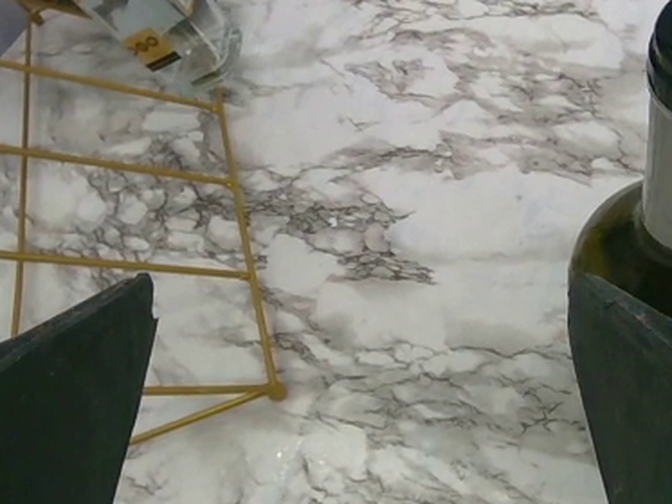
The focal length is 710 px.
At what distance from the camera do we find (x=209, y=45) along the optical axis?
21.82 inches

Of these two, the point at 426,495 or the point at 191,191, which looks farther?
the point at 191,191

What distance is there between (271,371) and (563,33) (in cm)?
33.1

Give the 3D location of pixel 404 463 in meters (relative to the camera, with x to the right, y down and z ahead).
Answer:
(0.039, 0.119, 0.404)

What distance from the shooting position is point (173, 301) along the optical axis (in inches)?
20.27

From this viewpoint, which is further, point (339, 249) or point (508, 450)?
point (339, 249)

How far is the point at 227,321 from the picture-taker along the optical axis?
19.31 inches

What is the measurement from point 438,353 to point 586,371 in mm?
297

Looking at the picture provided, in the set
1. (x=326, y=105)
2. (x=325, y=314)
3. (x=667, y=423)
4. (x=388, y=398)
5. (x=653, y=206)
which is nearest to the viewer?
(x=667, y=423)

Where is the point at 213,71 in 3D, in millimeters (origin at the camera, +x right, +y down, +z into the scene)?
(-100, -148, 577)

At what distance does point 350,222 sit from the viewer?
498mm

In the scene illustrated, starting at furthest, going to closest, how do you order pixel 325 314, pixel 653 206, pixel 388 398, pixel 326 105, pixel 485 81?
pixel 326 105 → pixel 485 81 → pixel 325 314 → pixel 388 398 → pixel 653 206

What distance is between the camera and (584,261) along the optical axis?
0.22 meters

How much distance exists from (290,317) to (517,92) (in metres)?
0.23

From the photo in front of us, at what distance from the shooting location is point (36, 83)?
0.71 meters

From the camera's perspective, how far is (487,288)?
439 millimetres

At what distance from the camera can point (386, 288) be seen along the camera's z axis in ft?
1.52

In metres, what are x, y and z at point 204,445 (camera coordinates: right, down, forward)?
(-0.081, 0.119, 0.451)

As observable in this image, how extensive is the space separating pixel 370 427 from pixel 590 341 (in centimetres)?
30.4

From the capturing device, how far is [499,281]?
1.438 ft

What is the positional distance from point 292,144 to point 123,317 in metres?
0.43

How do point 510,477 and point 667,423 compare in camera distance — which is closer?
point 667,423

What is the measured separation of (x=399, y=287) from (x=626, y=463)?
1.141 feet
